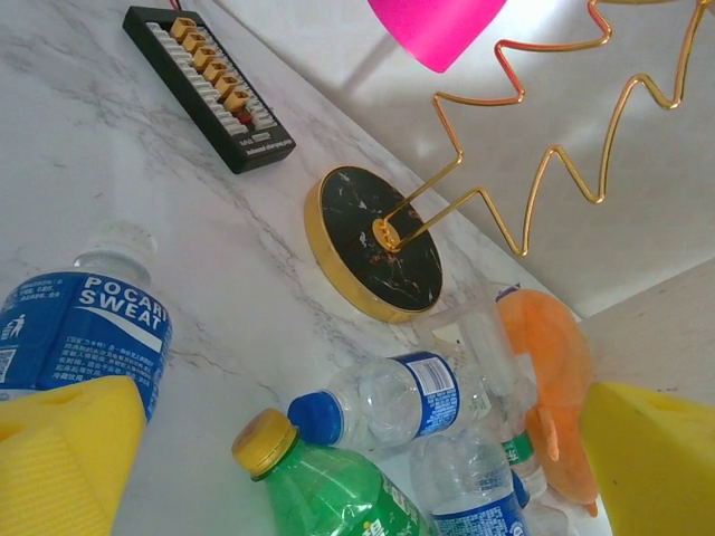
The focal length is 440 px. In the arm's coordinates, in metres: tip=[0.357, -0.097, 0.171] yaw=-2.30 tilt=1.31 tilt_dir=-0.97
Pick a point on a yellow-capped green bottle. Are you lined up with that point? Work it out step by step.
Yellow-capped green bottle: at (324, 491)
Going straight down, the gripper lands at: (115, 508)
Error right in the picture ≈ 0.076 m
Error up in the picture ≈ 0.011 m
Picture right, in the arm's axes = (cos(yaw), sin(yaw)) = (cos(-2.30), sin(-2.30)) = (-0.666, -0.746)
Picture up, in the arm's axes = (-sin(yaw), cos(yaw)) = (0.746, -0.666)
Move = error right × picture right + error up × picture up = 0.076 × (-0.666, -0.746) + 0.011 × (0.746, -0.666) = (-0.042, -0.064) m
Goal = tip + move = (0.357, -0.097) + (-0.042, -0.064) = (0.315, -0.161) m
Distance to move = √((-0.042)² + (-0.064)²) = 0.077 m
Lined up (within 0.02 m)? 0.077 ≥ 0.02, so no
